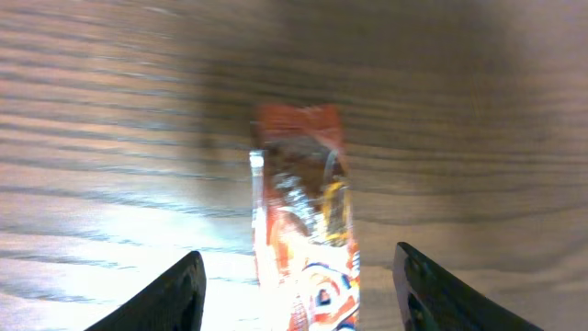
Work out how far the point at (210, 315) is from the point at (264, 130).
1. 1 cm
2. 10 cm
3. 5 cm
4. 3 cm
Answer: 2. 10 cm
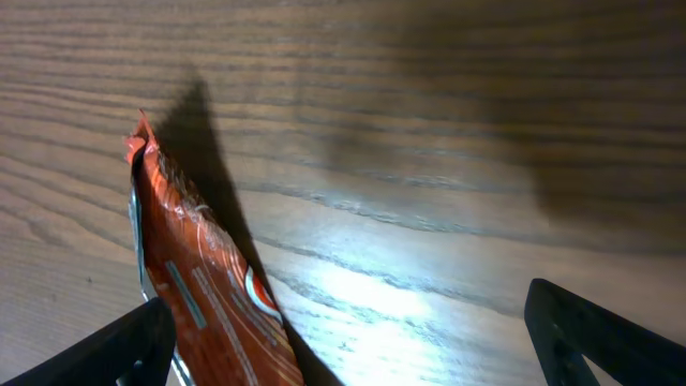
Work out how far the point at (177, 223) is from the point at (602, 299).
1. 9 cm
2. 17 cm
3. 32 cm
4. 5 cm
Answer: 2. 17 cm
